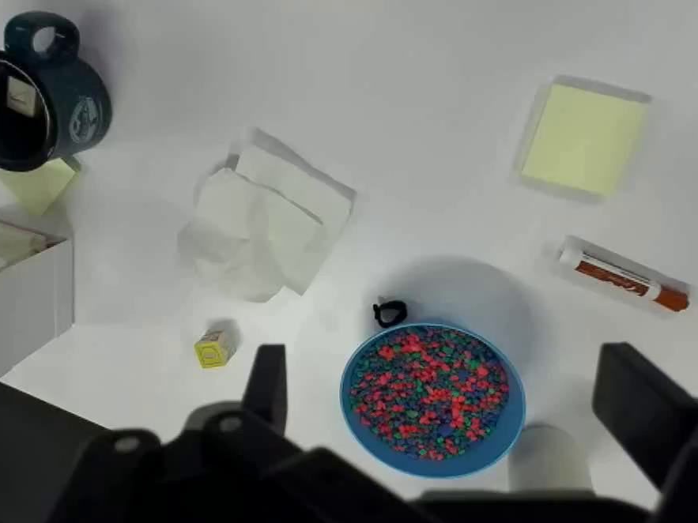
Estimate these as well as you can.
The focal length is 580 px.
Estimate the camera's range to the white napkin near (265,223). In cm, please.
59.2 centimeters
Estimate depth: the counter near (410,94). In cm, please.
51.2 centimeters
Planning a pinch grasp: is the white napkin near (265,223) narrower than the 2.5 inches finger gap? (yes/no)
no
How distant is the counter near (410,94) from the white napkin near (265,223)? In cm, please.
19.1 centimeters
